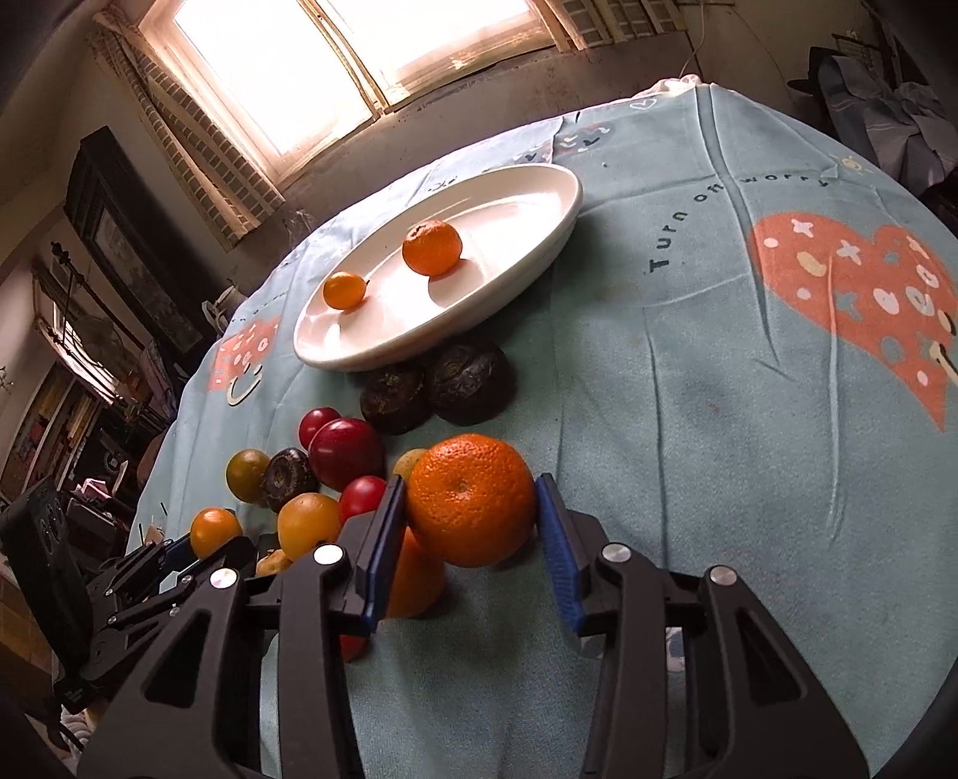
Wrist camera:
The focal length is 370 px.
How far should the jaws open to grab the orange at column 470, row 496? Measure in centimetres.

Approximately 3.9cm

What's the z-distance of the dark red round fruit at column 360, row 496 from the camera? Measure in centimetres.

Approximately 15.1cm

